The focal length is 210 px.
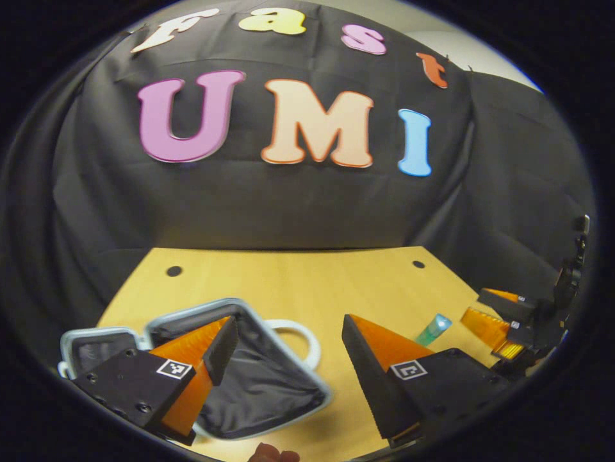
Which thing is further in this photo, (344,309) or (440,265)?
(440,265)

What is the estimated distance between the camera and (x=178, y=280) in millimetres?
458

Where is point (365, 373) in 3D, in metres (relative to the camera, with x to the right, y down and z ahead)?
(0.032, 0.082, 0.078)

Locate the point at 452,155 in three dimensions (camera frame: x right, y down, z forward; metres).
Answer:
(0.588, -0.342, 0.618)

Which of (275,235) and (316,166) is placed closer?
(316,166)

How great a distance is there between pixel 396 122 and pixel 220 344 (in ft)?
2.420

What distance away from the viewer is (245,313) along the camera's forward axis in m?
0.339

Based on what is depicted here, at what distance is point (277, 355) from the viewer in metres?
0.270

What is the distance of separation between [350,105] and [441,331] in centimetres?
65.5

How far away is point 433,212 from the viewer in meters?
0.736

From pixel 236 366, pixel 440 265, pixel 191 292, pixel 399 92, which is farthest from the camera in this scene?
pixel 440 265

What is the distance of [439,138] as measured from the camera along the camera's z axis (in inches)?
22.79

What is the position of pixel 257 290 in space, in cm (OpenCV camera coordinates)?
(-12.5, 16.9, 48.4)

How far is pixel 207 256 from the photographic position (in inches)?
22.94

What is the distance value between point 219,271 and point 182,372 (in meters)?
0.521

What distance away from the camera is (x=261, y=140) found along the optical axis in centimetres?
47.6

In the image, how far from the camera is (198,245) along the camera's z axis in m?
0.603

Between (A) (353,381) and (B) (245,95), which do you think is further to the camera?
(B) (245,95)

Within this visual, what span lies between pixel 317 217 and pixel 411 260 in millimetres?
411

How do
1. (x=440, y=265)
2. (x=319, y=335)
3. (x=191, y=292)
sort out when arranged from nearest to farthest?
(x=319, y=335) → (x=191, y=292) → (x=440, y=265)

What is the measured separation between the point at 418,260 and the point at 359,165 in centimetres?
45.8

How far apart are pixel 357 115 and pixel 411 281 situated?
1.950 ft

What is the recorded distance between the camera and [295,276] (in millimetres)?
558
